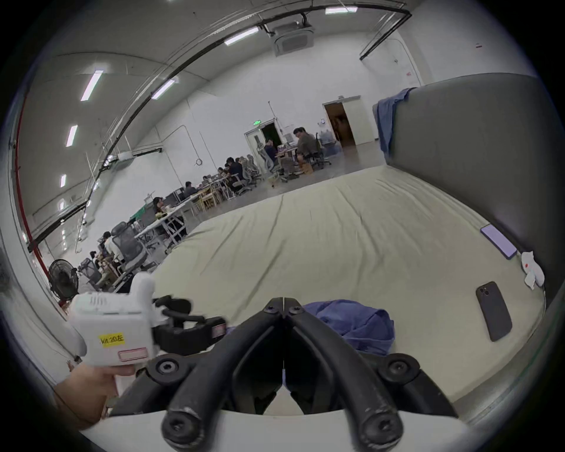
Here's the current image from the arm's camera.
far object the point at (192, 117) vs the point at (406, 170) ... The point at (192, 117).
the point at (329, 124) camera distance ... 5.94m.
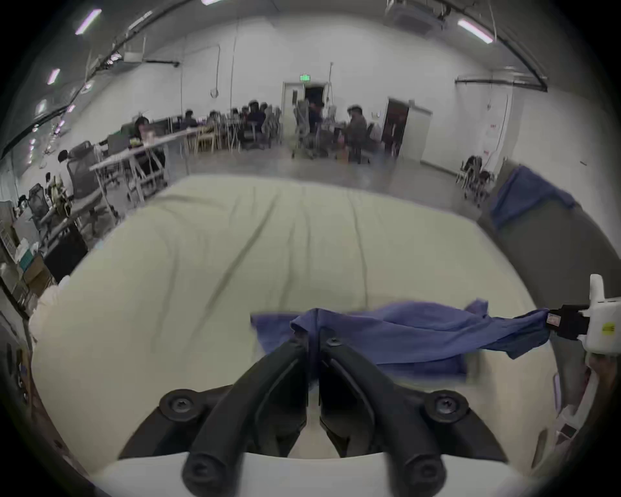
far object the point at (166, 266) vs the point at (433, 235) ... The point at (433, 235).
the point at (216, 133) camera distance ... 3.75m.
